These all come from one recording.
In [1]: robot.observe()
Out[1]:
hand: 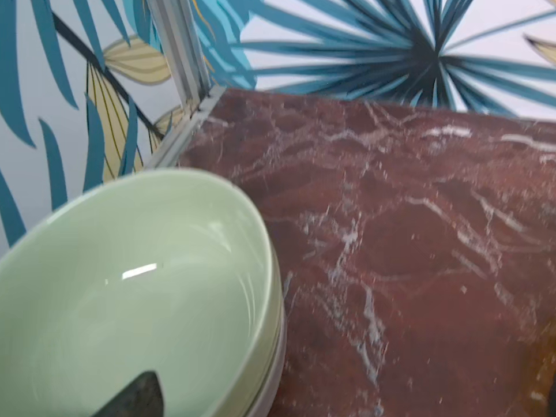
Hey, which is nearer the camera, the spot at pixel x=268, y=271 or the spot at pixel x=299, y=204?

I'd say the spot at pixel x=268, y=271.

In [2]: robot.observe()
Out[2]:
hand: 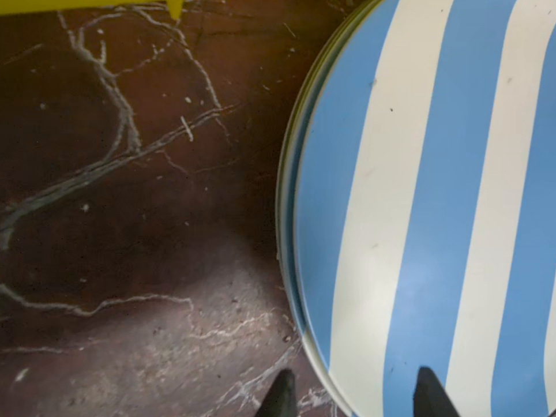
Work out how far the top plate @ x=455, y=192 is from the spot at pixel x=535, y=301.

It comes to 8 cm.

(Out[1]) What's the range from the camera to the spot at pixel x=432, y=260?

About 31 cm.

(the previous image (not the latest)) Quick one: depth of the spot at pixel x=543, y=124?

Close to 40 cm.

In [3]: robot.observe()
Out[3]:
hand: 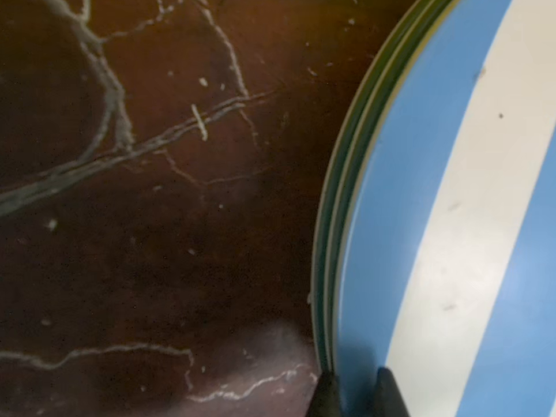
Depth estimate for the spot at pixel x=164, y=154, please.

Around 11 cm.

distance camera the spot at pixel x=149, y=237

Close to 11 cm.

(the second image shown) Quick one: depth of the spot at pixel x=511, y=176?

Roughly 17 cm.

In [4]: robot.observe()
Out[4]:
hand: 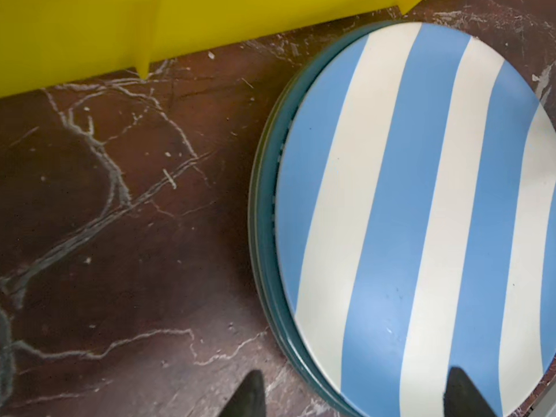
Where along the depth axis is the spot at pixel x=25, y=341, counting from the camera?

17 cm, roughly.

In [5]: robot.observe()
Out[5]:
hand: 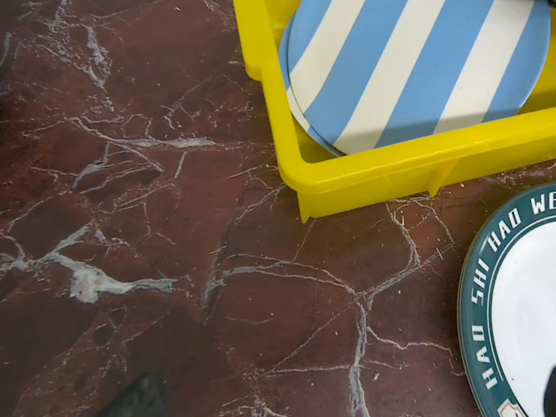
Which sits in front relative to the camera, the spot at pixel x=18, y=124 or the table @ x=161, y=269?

Closer: the table @ x=161, y=269

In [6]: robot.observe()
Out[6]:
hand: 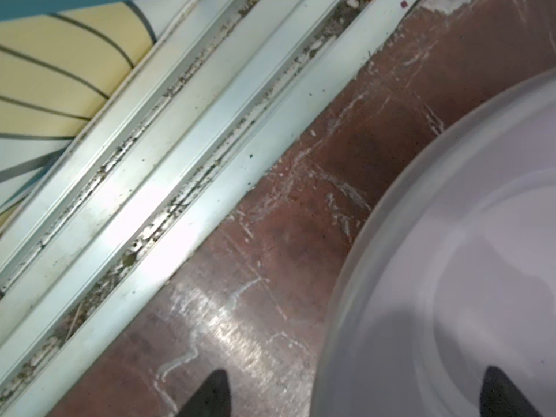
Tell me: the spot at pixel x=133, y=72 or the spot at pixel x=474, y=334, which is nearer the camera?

The spot at pixel x=474, y=334 is in front.

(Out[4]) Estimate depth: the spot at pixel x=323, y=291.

About 18 cm from the camera.

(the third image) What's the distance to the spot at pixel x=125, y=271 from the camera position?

12 cm.

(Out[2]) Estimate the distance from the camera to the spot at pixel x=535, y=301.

18 cm.

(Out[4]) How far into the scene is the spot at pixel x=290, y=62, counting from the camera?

Estimated at 21 cm.

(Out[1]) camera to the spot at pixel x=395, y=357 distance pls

27 cm.

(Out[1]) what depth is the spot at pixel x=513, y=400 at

About 24 cm.

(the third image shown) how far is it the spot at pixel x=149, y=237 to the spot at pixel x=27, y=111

4 cm or so.

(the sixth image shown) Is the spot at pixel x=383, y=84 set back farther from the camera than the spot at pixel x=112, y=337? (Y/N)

N

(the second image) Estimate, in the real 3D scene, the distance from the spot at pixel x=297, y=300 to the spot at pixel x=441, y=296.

That's roughly 7 cm.

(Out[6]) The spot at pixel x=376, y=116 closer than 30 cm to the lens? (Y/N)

Y

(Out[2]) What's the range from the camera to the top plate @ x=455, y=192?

The depth is 16 cm.

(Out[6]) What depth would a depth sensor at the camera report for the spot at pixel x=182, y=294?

The depth is 15 cm.

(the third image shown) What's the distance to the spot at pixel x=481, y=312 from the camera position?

It's roughly 10 cm from the lens.

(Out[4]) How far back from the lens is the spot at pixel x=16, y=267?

17 cm, roughly.

